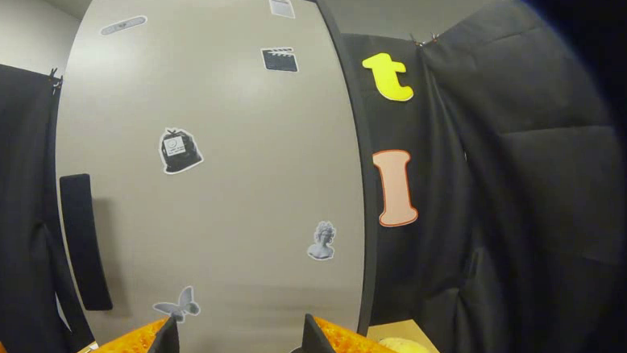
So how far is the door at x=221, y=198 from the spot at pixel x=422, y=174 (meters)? 0.824 meters
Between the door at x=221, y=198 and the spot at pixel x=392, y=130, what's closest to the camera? the door at x=221, y=198
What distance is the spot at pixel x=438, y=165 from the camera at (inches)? 34.8 inches
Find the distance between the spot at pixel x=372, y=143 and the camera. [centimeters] 87.7 centimeters
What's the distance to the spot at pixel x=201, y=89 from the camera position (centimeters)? 23.0 centimeters
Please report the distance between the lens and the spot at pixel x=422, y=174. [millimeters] 887 millimeters
